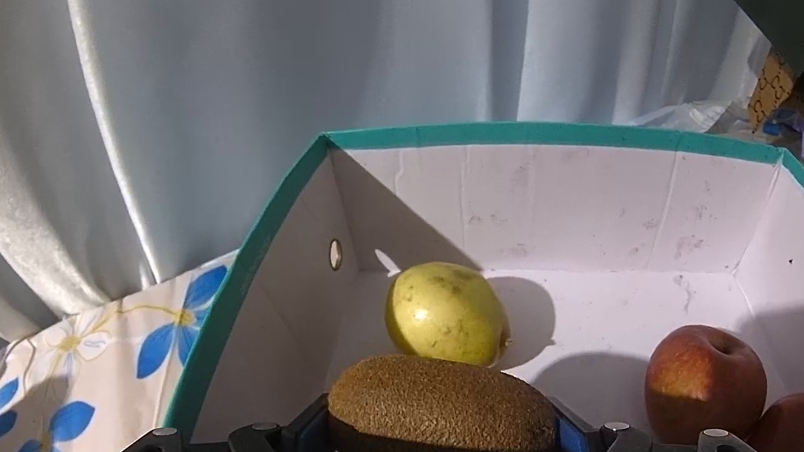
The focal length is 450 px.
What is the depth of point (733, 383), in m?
0.166
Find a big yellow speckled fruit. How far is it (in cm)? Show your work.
Position in the image: (445, 311)
Opposite edges: (386, 301), (507, 321)
Size in pixels = √((507 - 386)² + (321 - 301)²) = 123 px
Actual size ≈ 6.2 cm
Depth = focal length × actual size / size in pixels = 450 × 6.2 / 123 = 22.7 cm
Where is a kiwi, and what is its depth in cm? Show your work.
Position in the image: (431, 429)
Opposite edges: (329, 409), (550, 450)
Size in pixels = √((550 - 329)² + (450 - 409)²) = 225 px
Actual size ≈ 6.0 cm
Depth = focal length × actual size / size in pixels = 450 × 6.0 / 225 = 12.0 cm
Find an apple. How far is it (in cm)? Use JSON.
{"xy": [704, 377], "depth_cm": 17.4}
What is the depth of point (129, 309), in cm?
31.3
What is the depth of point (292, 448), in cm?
10.0
